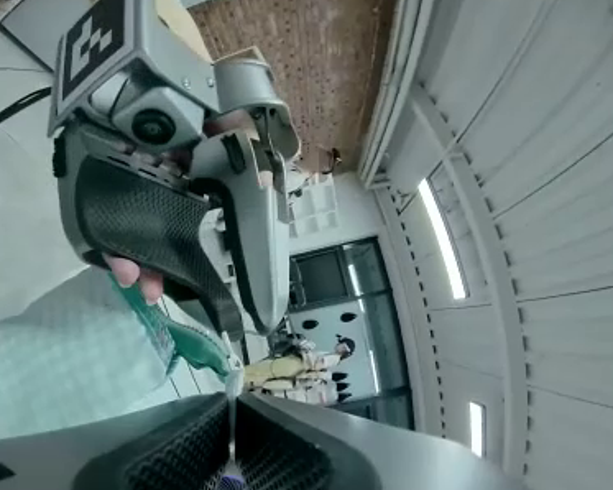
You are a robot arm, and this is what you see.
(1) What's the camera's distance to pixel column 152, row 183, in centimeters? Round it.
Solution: 12 cm or so.
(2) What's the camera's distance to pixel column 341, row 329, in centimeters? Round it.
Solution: 409 cm or so.
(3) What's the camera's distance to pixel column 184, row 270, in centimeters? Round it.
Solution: 13 cm or so.
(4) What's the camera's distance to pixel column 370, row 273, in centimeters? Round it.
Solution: 434 cm or so.
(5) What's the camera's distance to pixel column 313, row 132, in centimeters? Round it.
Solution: 322 cm or so.
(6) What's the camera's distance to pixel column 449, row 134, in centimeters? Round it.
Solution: 238 cm or so.
